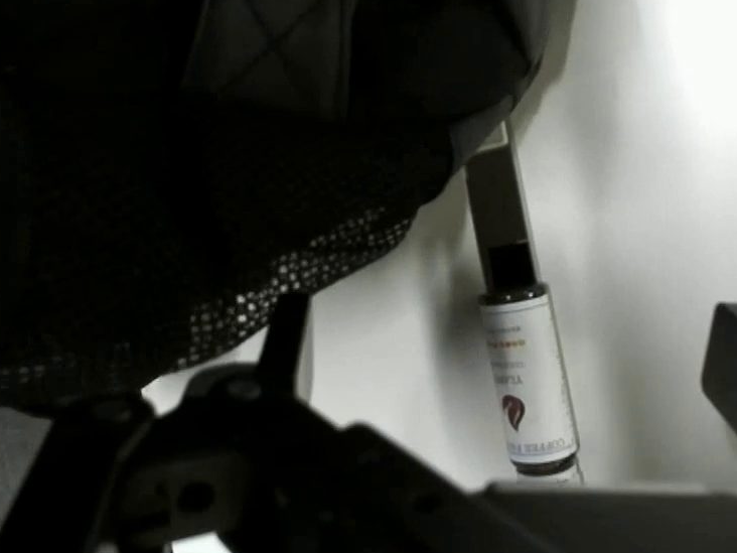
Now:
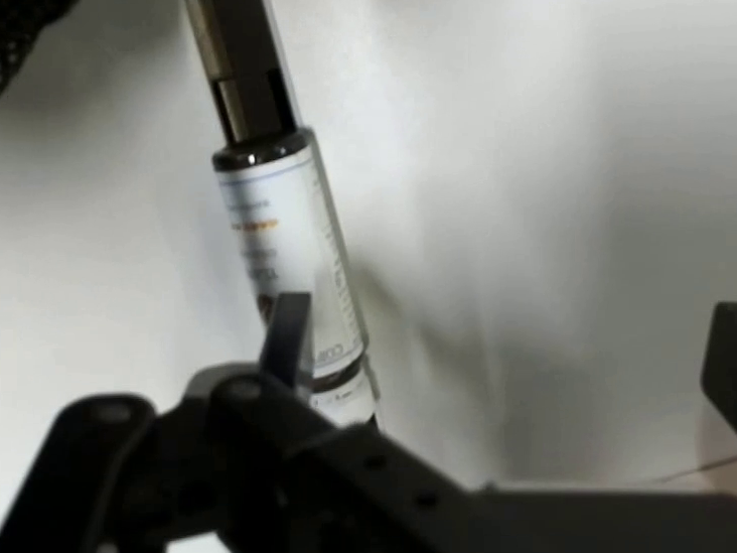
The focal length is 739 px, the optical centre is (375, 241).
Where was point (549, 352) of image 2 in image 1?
[725, 463]
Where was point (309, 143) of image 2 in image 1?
[546, 293]
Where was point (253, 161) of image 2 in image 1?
[509, 299]
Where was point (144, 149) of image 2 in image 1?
[427, 291]
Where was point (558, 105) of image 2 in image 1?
[728, 274]
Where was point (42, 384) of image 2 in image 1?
hidden
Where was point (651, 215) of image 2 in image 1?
out of view
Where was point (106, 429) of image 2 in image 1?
on the gripper
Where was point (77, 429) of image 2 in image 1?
on the gripper
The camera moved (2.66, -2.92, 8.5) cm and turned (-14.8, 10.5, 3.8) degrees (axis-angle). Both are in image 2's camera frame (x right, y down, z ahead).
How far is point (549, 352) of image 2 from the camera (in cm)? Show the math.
In image 1: (725, 463)
Lens distortion: small
Corrected for the turn = (725, 463) rotated by (14.8, -10.5, -3.8) degrees = (567, 241)
Shift in y = 241 - 352 = -111 px
Pixels from centre = 241 - 241 = 0 px
Depth = (focal length * move down - pixels from centre * move ahead) / shift = (739 * (-2.92) - 0 * 8.5) / (-111) = (-2157.88 - 0) / (-111) = -2157.88 / (-111) = 19.4 cm
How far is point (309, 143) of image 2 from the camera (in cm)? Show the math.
In image 1: (546, 293)
Lens distortion: small
Corrected for the turn = (546, 293) rotated by (14.8, -10.5, -3.8) degrees = (405, 94)
Shift in x = 405 - 309 = 96 px
Pixels from centre = 405 - 375 = 30 px
Depth = (focal length * move right - pixels from centre * move ahead) / shift = (739 * 2.66 - 30 * 8.5) / 96 = (1965.74 - 255) / 96 = 1710.74 / 96 = 17.8 cm
